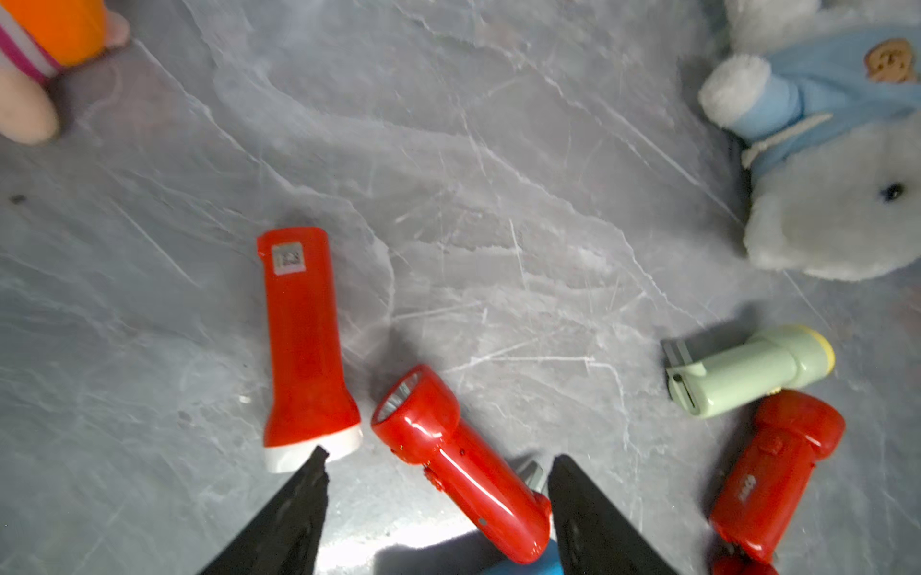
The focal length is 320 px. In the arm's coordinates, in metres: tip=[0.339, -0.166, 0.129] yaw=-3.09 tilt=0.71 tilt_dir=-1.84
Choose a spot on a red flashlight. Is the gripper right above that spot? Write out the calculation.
Red flashlight: pixel (417, 422)
Spot straight below the gripper: (407, 423)
Gap right in the image ≈ 0.005 m
Gap up in the image ≈ 0.001 m
Image right, in the arm's axes = (cos(yaw), sin(yaw)) = (cos(-3.09), sin(-3.09)) = (-0.999, -0.052)
Image up, in the arm's axes = (-sin(yaw), cos(yaw)) = (0.052, -0.999)
Move = gap right × image right + gap up × image up = 0.005 × (-0.999, -0.052) + 0.001 × (0.052, -0.999) = (-0.005, -0.001) m
Target = tip + move = (0.339, -0.166) + (-0.005, -0.001) = (0.334, -0.167) m
Length of the move = √((-0.005)² + (-0.001)²) = 0.005 m
Lined up (within 0.02 m)? 0.005 < 0.02, so yes
